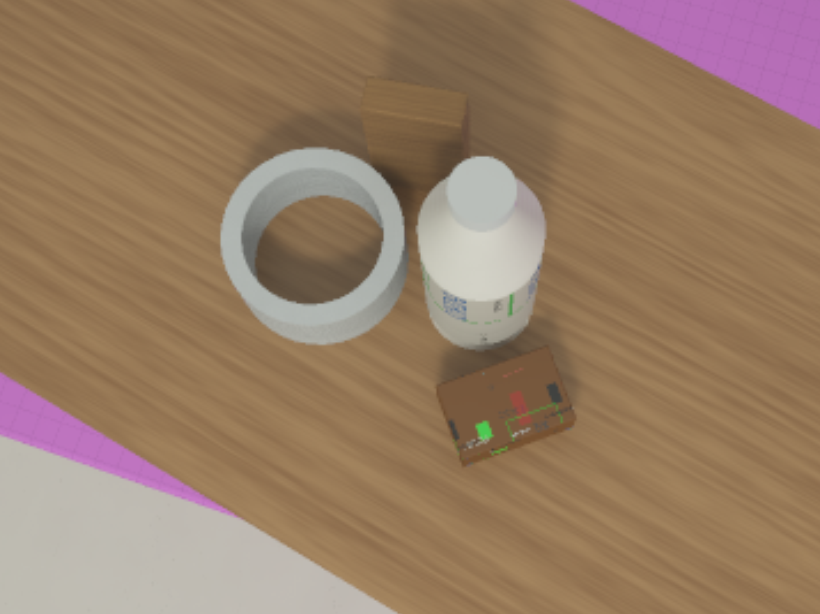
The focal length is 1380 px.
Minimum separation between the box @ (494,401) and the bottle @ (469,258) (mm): 14 millimeters
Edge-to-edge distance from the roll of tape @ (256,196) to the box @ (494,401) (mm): 53 millimeters
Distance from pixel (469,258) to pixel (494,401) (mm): 126 millimeters
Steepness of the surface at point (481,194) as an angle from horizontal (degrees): 0 degrees
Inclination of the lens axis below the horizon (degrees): 76 degrees
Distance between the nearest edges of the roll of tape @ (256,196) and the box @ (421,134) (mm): 5 millimeters
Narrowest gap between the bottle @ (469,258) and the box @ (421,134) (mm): 29 millimeters
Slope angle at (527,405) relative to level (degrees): 0 degrees
